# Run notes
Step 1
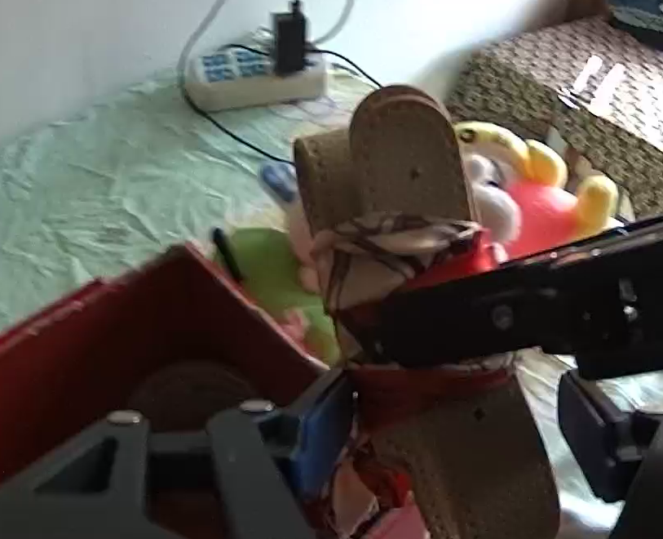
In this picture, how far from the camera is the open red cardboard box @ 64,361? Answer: 34.0 cm
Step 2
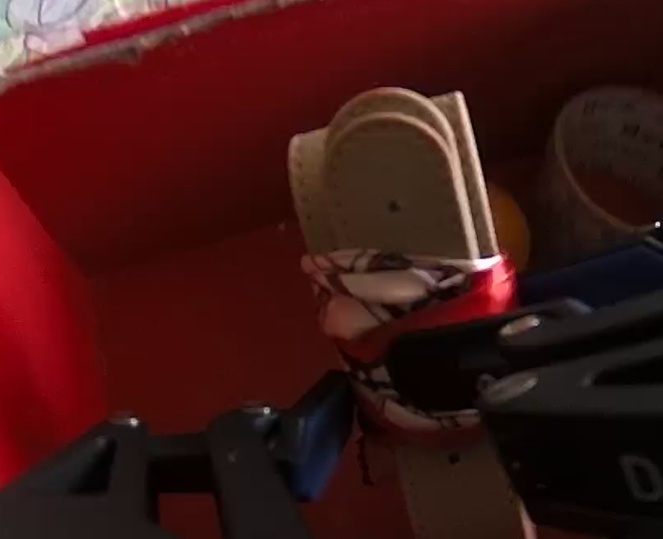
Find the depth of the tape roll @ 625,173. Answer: 25.2 cm
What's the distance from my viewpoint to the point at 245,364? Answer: 24.3 cm
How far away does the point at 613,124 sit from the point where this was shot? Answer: 24.0 cm
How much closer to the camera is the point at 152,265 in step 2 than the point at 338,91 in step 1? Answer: 48.9 cm
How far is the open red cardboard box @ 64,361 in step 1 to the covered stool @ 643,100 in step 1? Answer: 123.8 cm
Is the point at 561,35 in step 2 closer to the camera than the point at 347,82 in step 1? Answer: Yes
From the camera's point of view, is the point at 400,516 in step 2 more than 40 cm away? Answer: No
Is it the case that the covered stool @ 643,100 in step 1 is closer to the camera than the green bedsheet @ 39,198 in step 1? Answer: No
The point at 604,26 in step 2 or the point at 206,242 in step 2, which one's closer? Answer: The point at 604,26 in step 2
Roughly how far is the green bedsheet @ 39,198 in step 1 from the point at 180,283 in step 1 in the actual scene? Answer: 33.5 cm
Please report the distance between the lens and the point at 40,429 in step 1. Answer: 34.7 cm
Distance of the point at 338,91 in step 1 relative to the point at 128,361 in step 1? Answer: 49.3 cm
